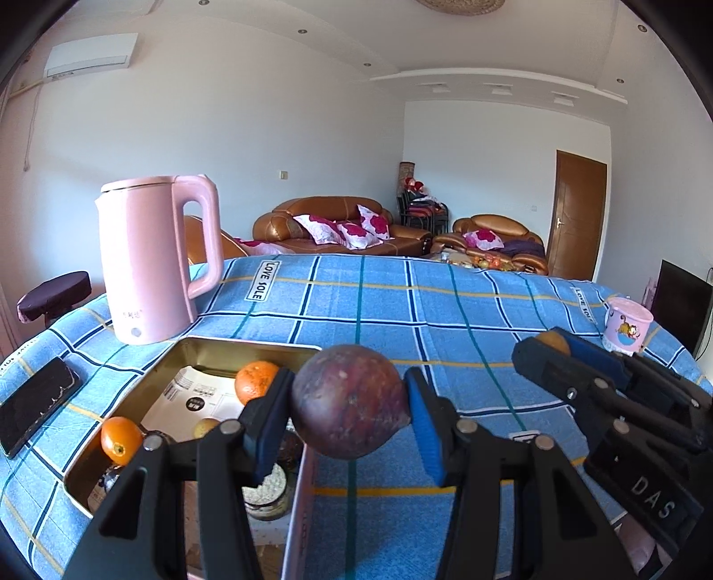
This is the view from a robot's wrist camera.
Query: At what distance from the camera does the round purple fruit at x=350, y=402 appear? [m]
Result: 0.092 meters.
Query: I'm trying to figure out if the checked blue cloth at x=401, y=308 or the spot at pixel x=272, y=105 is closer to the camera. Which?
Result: The checked blue cloth at x=401, y=308.
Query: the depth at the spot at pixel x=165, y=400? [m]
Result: 0.198 meters.
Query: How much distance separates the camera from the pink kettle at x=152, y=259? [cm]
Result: 27.4 centimeters.
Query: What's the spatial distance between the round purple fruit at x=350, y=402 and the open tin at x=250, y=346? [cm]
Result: 17.2 centimeters.
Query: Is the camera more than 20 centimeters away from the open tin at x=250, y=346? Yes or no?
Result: Yes.
